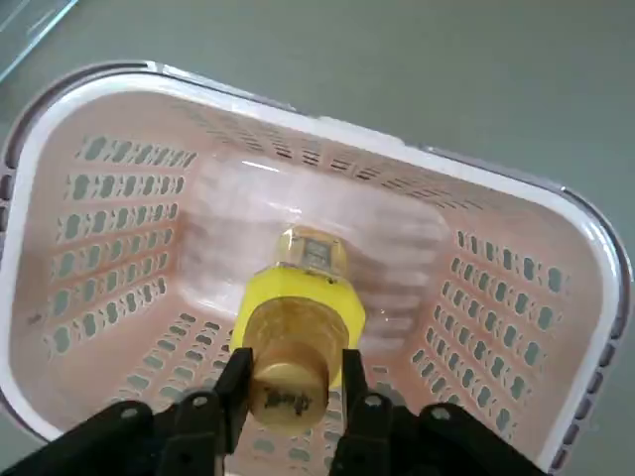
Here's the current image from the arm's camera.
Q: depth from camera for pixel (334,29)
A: 32.0 cm or so.
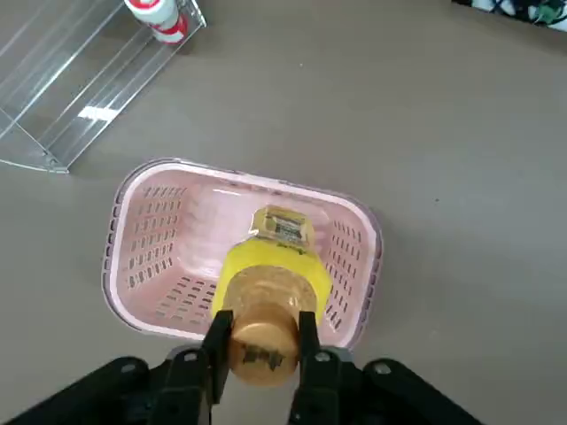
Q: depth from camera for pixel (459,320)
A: 57.6 cm or so.
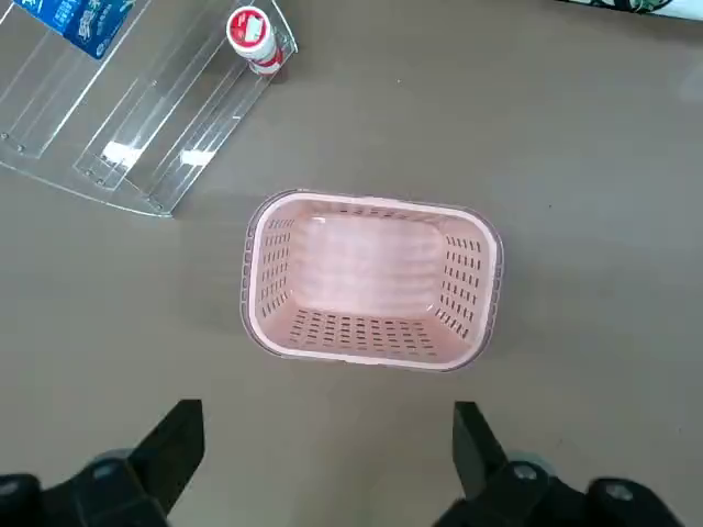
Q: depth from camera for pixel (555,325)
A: 69.0 cm or so.
